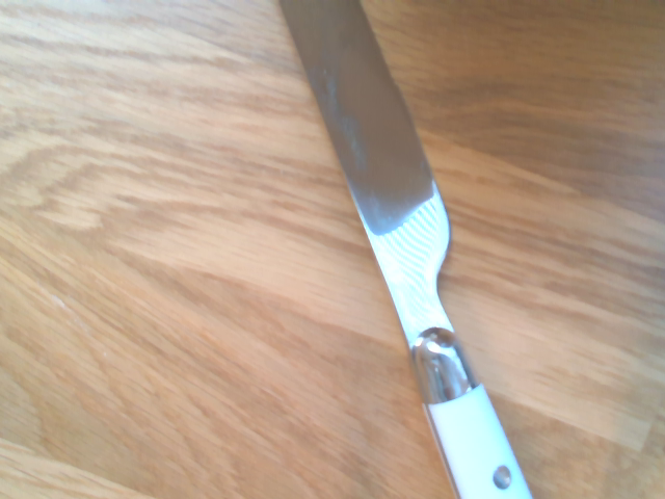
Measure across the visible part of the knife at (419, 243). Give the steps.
Actual span ≈ 1.5 cm
Edges: (376, 259), (448, 233)
Apparent span = √((448 − 376)² + (259 − 233)²) = 77 px
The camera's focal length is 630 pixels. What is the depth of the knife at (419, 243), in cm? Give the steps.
Distance = focal length × actual span / apparent span = 630 × 1.5 / 77 = 12.3 cm
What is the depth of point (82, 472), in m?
0.130
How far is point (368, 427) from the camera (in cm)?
12.9
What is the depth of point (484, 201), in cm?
12.6
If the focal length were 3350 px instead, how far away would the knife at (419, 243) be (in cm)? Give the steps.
Distance = focal length × actual span / apparent span = 3350 × 1.5 / 77 = 65.3 cm
